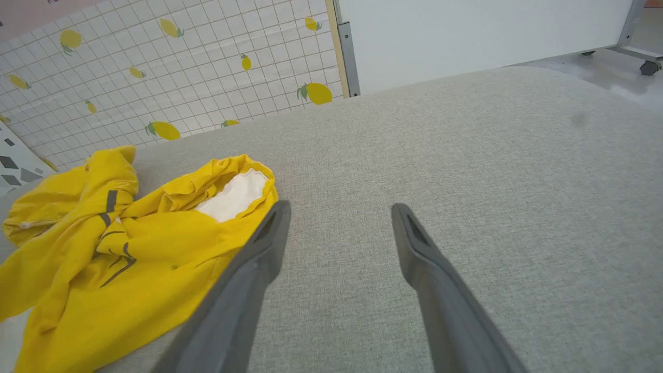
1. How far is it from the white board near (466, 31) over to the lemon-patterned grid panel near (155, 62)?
42.0 in
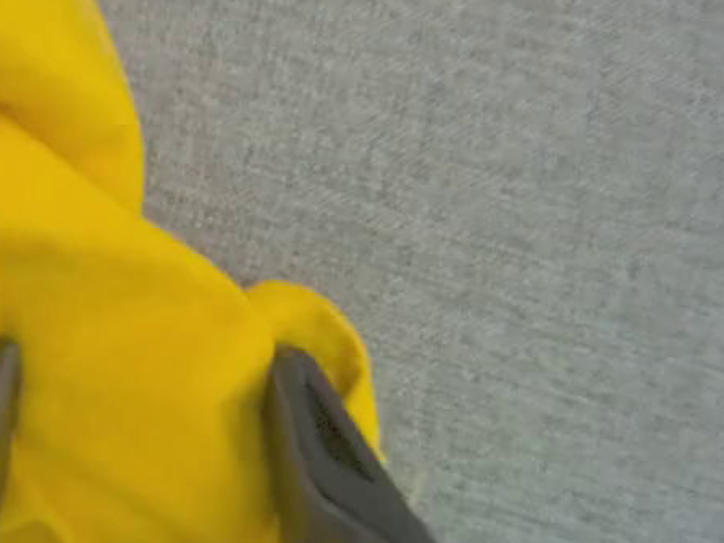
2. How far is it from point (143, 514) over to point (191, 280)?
1.2 in
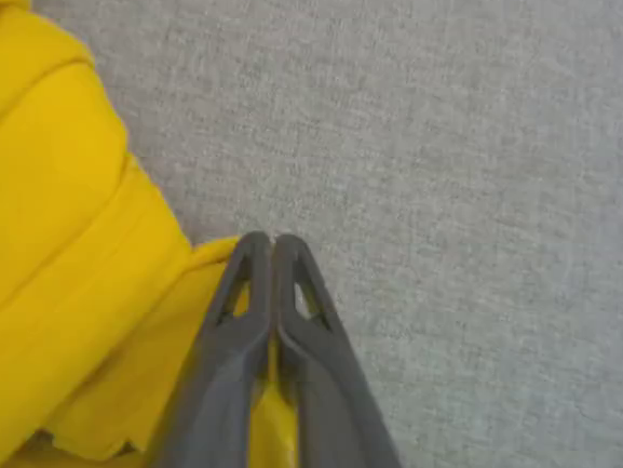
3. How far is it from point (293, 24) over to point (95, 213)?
3.0 in
